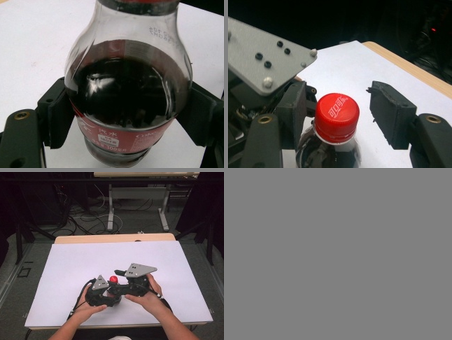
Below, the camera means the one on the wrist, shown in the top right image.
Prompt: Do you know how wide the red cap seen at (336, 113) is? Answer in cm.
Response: 3.0 centimetres or so.

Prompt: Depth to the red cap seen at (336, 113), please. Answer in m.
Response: Looks like 0.105 metres.

